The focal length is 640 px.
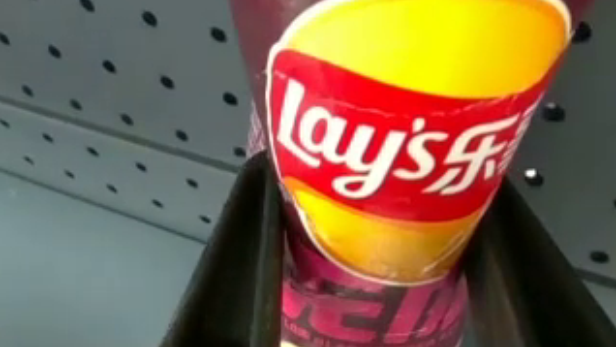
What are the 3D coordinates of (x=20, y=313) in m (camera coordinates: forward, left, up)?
(0.289, 0.131, -0.064)

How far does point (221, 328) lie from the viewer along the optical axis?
8.6 centimetres

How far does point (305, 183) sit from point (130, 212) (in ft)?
0.789

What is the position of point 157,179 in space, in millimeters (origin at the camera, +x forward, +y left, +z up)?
(281, 66, -3)

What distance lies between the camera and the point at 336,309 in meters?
0.108

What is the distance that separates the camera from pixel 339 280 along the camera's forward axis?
10.3cm

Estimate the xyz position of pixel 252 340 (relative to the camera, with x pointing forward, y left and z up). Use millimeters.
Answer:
(82, 7, -22)

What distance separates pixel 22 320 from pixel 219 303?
235 mm

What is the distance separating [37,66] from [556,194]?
0.667 feet

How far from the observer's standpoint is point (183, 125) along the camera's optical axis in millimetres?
243

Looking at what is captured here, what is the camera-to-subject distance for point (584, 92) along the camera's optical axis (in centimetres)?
15.5

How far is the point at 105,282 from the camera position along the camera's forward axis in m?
0.296

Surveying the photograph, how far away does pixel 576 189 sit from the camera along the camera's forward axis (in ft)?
0.586

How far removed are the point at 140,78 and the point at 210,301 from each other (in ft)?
0.528

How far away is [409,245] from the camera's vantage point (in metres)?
0.094

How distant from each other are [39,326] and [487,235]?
0.241 meters

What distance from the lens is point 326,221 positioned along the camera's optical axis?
0.308 feet

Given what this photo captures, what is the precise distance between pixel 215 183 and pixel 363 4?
7.93 inches
